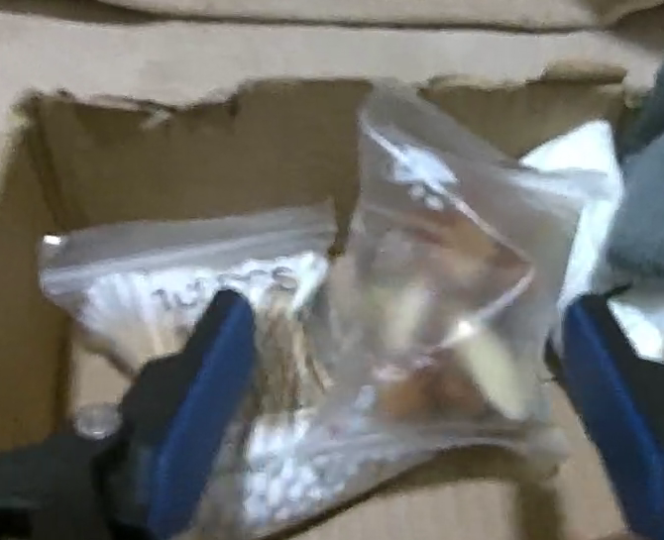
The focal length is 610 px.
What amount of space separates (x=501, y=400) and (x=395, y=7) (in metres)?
0.21

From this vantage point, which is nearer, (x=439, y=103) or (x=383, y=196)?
(x=383, y=196)

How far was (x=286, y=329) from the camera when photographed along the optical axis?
0.15 metres

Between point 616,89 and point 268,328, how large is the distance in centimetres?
12.4

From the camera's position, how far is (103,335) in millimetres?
148

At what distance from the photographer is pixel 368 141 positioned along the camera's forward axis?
0.13 m

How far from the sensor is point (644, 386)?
8.7 centimetres

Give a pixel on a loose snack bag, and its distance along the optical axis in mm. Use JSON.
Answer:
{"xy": [447, 276], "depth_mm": 136}

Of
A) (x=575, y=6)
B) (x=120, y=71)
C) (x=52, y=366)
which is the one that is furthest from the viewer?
(x=575, y=6)

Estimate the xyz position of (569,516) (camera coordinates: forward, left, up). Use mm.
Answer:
(157, -65, -74)

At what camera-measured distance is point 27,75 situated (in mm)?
251

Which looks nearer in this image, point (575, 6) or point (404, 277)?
point (404, 277)

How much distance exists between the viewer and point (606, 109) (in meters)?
0.17

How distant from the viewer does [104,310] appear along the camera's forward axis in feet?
0.48

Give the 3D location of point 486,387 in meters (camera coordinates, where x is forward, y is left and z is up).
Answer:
(0.140, -0.036, -0.029)

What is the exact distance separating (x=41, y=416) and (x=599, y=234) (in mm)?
159

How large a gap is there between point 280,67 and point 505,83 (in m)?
0.13

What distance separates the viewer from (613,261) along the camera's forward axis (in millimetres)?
153
